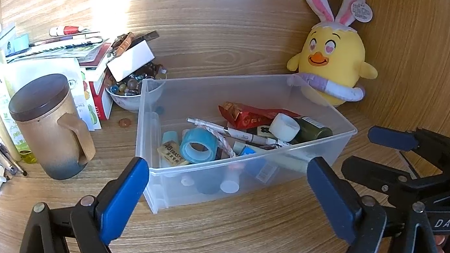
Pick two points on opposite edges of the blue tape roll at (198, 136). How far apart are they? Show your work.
Actual span ≈ 3.7 cm
Edges: (181, 142), (216, 149)
Span in pixels = √((216 − 181)² + (149 − 142)²) = 36 px
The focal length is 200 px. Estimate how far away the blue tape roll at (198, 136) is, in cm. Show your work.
Distance = focal length × actual span / span in pixels = 200 × 3.7 / 36 = 20.6 cm
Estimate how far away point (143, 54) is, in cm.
27.9
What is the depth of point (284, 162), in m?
0.20
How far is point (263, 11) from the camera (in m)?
0.37
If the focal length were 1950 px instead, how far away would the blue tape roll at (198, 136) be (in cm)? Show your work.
Distance = focal length × actual span / span in pixels = 1950 × 3.7 / 36 = 200.4 cm
